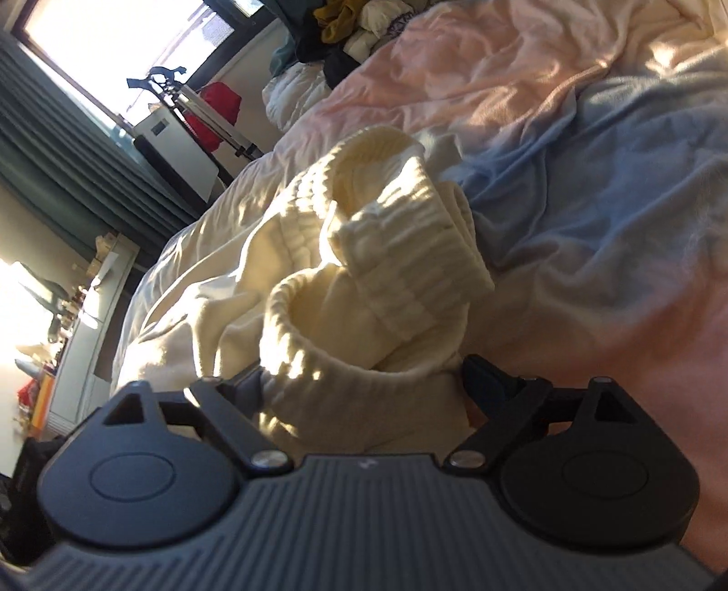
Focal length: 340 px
**farther from camera: the point at 82,275 or the point at 513,182?**
point at 82,275

**Which sits further from the lens, the point at 515,49 or the point at 558,252?**
point at 515,49

**distance from camera to the point at 506,48, in millimeters?**
296

**How far is the point at 558,252 from the point at 82,275, in millimeters?**
2237

